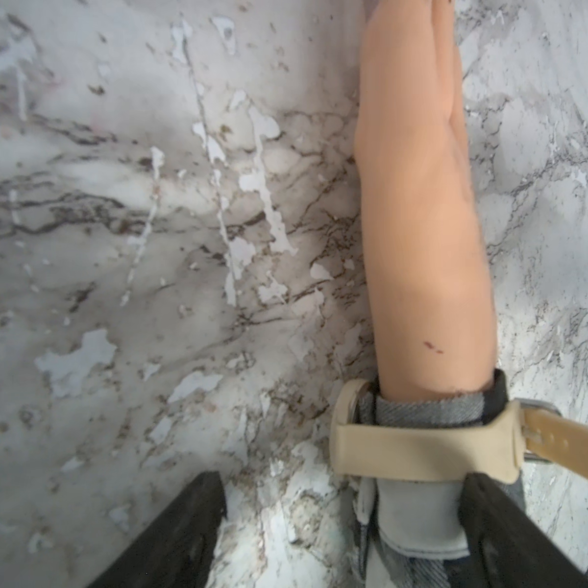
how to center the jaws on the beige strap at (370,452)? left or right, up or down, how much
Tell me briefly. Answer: Roughly 1.0 cm right and 0.6 cm up.
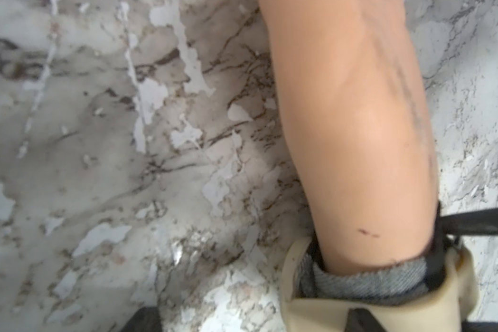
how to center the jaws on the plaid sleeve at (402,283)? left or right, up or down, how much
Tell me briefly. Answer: Roughly 4.3 cm right and 1.4 cm up.
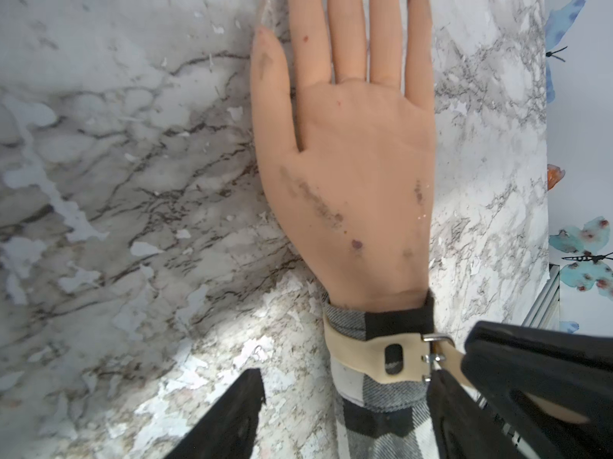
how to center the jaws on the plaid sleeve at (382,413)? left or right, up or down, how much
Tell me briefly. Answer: Roughly 2.0 cm right and 5.0 cm down.
